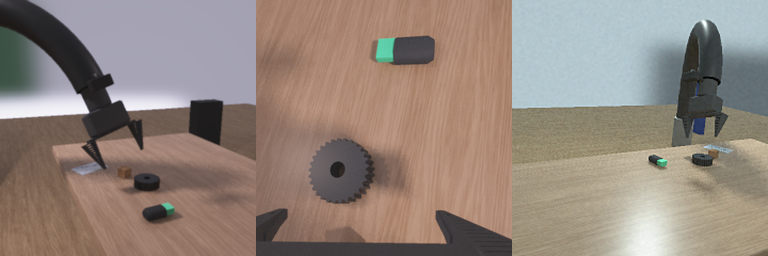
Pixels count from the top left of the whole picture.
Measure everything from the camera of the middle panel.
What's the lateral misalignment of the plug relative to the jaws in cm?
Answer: right: 3.8
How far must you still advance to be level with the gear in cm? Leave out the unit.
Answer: 6.5
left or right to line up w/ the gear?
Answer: left
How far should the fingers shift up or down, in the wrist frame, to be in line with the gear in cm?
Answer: up: 1.4
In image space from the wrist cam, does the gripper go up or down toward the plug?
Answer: up
